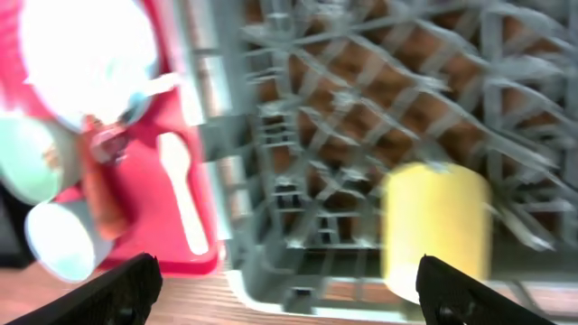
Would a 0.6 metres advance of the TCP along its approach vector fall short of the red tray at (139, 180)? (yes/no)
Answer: no
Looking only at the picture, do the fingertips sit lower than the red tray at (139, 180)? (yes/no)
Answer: yes
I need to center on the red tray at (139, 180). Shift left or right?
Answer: left
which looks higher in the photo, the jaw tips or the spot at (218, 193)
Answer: the spot at (218, 193)
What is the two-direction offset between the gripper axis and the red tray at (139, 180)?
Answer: 0.194 metres left and 0.109 metres down
